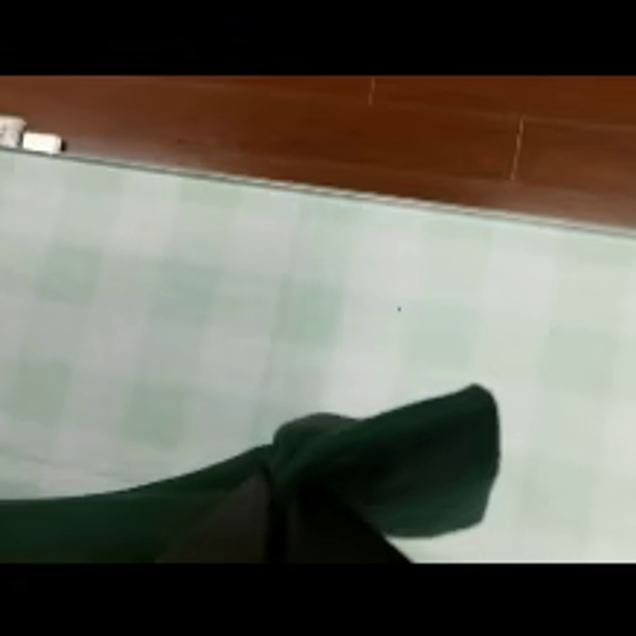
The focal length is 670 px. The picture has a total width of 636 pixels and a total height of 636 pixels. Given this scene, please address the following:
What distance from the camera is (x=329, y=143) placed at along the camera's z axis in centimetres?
41.6

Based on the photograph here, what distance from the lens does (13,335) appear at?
1.342 feet

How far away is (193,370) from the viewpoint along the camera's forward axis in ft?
1.29

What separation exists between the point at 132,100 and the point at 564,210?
278 millimetres

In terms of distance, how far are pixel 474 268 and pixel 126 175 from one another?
8.72 inches

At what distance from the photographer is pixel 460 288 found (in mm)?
389

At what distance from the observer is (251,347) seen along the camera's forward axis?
39.3 cm

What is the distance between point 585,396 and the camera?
1.221 ft

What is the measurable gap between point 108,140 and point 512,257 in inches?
10.27

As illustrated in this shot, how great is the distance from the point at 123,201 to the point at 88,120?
6.3 centimetres

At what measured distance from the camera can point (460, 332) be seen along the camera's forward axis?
0.38m

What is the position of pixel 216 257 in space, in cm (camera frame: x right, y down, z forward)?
(-6.2, -3.7, 40.6)

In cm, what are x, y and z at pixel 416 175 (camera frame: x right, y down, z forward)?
(5.9, -8.5, 40.8)

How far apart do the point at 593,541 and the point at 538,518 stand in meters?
0.03

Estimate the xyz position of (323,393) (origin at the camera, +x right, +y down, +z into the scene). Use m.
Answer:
(0.003, 0.044, 0.385)

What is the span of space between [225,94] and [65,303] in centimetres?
16.6

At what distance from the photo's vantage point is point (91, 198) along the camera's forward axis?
41.9cm

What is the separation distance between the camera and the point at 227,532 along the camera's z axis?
14.1 cm
